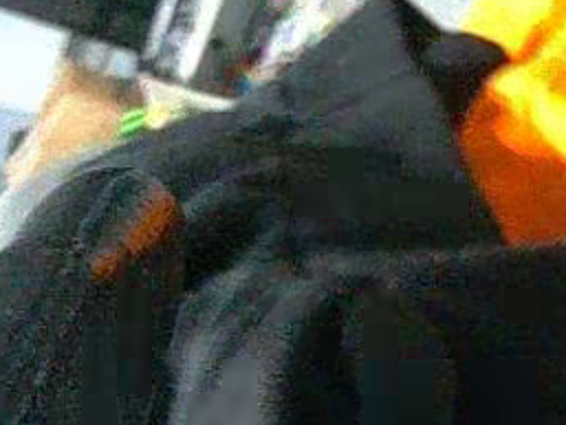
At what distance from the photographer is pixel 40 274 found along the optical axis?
76mm

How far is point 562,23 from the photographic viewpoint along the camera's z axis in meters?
0.294

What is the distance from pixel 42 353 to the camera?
7.0cm

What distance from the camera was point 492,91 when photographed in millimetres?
270

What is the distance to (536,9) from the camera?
0.991 ft

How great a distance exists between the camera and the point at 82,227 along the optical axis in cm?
8.3

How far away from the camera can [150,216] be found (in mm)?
93

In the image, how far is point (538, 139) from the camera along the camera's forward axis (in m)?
0.245
